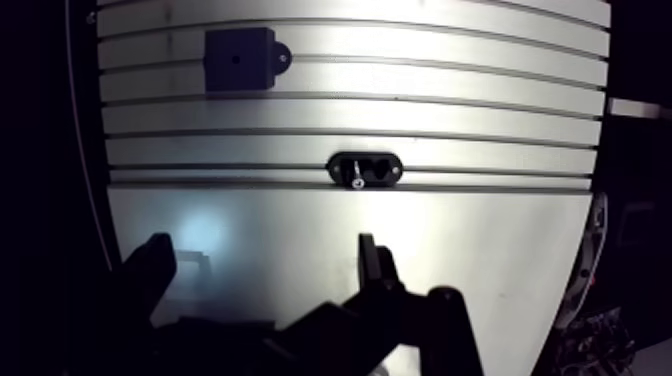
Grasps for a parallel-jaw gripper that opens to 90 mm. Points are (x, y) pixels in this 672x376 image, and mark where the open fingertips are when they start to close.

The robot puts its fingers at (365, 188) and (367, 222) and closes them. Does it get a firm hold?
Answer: No

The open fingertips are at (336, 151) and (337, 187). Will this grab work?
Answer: No

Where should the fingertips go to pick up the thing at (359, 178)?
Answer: [[369, 191], [371, 160]]

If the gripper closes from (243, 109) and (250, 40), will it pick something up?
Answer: No

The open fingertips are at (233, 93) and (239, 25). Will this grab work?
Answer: Yes

